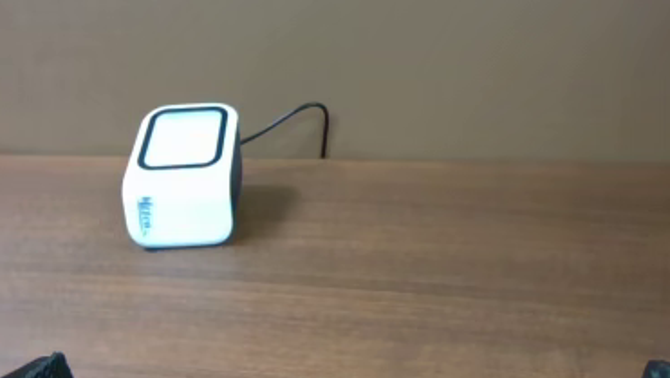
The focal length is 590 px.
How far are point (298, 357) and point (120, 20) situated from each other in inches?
16.74

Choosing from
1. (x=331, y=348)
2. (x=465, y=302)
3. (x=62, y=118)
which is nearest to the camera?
(x=331, y=348)

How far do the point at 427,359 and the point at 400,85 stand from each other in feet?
1.035

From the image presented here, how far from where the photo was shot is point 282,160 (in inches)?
25.60

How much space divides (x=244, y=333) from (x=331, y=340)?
59 mm

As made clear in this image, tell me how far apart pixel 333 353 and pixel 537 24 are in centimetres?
36.6

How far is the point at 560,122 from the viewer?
0.587 metres

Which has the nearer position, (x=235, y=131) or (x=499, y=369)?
(x=499, y=369)

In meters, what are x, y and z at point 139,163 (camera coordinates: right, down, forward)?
(-0.163, -0.022, 0.496)

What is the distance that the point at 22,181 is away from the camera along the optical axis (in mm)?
643

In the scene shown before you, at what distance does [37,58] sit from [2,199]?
16.4 centimetres

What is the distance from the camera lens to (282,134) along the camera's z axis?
0.647 metres

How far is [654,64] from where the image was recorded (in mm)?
544

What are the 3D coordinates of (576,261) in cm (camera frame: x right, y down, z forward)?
(18.7, 5.6, 44.7)

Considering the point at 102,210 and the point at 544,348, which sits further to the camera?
the point at 102,210

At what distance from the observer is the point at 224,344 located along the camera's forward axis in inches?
15.28

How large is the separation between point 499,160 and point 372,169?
0.135m

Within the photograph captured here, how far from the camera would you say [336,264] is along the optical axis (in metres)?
0.462

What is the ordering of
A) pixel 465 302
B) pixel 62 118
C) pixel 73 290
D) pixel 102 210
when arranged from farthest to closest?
1. pixel 62 118
2. pixel 102 210
3. pixel 73 290
4. pixel 465 302

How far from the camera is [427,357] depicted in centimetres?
36.5

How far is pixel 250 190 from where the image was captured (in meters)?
0.587

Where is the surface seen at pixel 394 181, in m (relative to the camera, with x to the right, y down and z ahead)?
(0.060, -0.008, 0.588)

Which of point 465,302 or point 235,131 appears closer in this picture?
point 465,302
